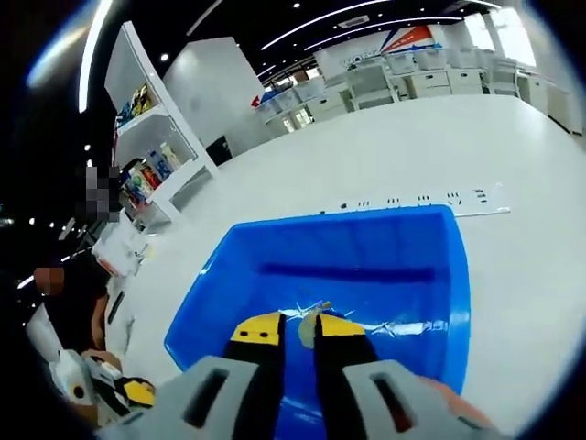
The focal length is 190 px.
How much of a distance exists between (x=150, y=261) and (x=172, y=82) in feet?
9.834

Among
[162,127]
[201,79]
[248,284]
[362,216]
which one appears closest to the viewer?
[362,216]

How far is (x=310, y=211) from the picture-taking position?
308mm

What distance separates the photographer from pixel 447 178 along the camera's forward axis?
0.216 m

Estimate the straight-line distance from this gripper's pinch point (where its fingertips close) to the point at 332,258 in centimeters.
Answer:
6.3

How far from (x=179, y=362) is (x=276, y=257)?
6.31 inches

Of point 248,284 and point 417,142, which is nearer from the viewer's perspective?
point 248,284

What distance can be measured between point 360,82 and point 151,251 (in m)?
2.101

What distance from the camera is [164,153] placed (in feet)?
2.539

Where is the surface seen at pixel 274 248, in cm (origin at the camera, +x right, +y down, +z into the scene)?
(-3.2, 3.2, 21.3)

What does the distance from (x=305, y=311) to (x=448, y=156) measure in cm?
32.0

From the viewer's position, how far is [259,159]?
715mm

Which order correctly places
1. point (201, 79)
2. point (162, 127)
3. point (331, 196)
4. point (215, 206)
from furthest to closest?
1. point (201, 79)
2. point (162, 127)
3. point (215, 206)
4. point (331, 196)

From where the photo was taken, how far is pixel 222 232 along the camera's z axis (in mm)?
403

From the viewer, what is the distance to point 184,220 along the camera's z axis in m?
0.647

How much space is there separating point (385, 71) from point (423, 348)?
6.599 ft

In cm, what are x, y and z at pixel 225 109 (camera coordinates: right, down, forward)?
(-104.2, -149.5, 214.9)

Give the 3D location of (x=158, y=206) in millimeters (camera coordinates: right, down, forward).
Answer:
(-644, -61, 688)

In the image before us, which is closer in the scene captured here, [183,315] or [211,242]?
[183,315]

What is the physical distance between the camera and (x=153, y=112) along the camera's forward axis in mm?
613

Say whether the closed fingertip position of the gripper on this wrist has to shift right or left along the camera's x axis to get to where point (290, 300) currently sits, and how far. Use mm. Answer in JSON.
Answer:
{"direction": "left", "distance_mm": 24}

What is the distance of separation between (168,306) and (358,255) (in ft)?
1.231

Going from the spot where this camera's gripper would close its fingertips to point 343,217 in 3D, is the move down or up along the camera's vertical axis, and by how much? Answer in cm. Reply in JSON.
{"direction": "up", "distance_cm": 5.7}

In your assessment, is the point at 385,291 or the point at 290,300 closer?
the point at 385,291

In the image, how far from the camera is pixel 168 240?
0.589m

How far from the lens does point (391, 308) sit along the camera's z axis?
0.142 m

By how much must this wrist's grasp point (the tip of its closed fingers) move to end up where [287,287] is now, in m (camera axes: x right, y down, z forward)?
(-0.028, 0.021, 0.082)
